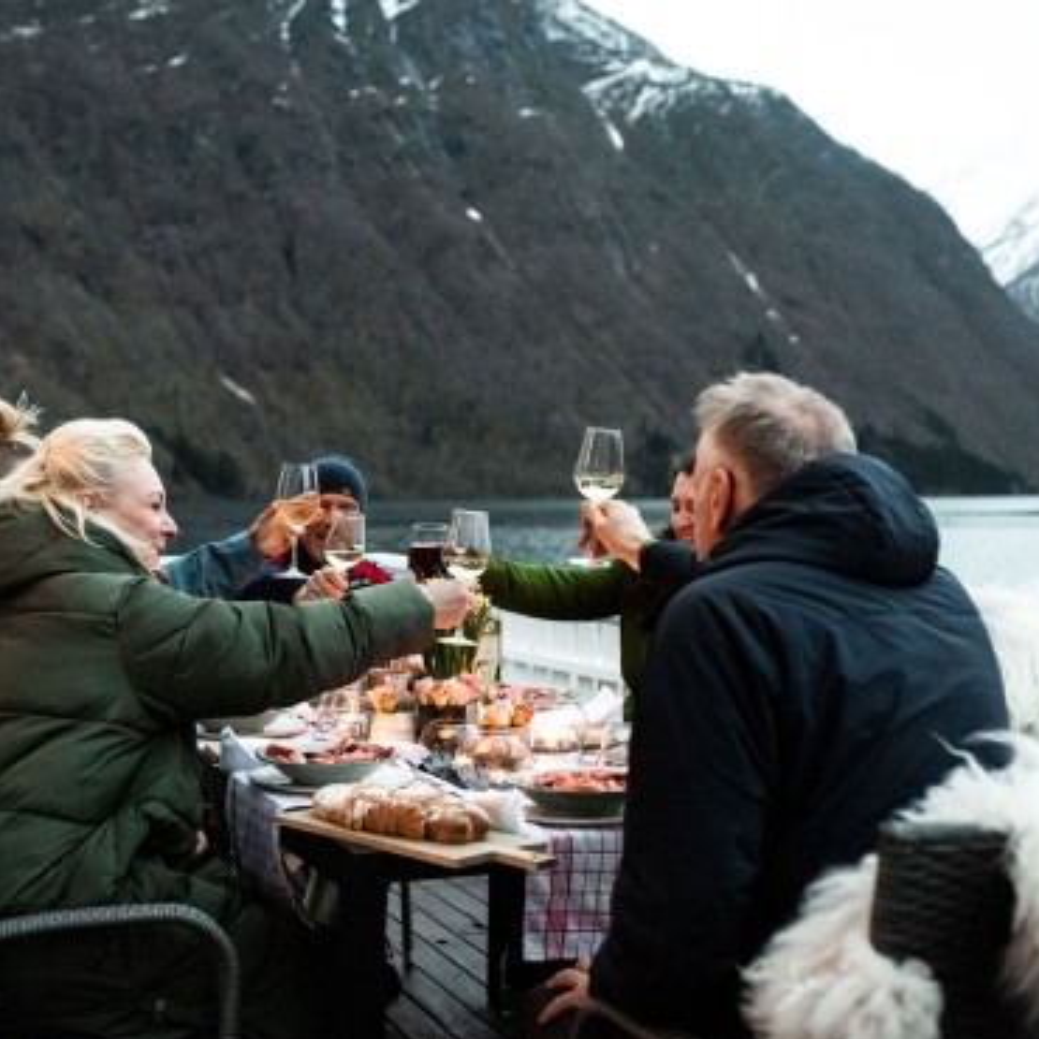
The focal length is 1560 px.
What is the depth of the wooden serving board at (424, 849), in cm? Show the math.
Opposite edges: (280, 828), (548, 862)
True size ~ 37.6 cm
Size in pixels = sqrt((548 - 280)**2 + (862 - 828)**2) = 270 px
Distance = focal length * true size / size in pixels = 1560 * 37.6 / 270 = 217.2 cm
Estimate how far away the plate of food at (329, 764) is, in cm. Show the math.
Opposite edges: (265, 758), (393, 753)
True size ~ 20.8 cm
Size in pixels = sqrt((393 - 265)**2 + (758 - 753)**2) = 128 px
Distance = focal length * true size / size in pixels = 1560 * 20.8 / 128 = 253.5 cm
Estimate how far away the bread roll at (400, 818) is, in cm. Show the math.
Opposite edges: (312, 796), (490, 822)
True size ~ 25.9 cm
Size in pixels = sqrt((490 - 312)**2 + (822 - 796)**2) = 180 px
Distance = focal length * true size / size in pixels = 1560 * 25.9 / 180 = 224.5 cm
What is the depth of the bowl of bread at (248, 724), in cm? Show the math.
Opposite edges: (199, 733), (307, 721)
True size ~ 22.4 cm
Size in pixels = sqrt((307 - 199)**2 + (733 - 721)**2) = 109 px
Distance = focal length * true size / size in pixels = 1560 * 22.4 / 109 = 320.6 cm
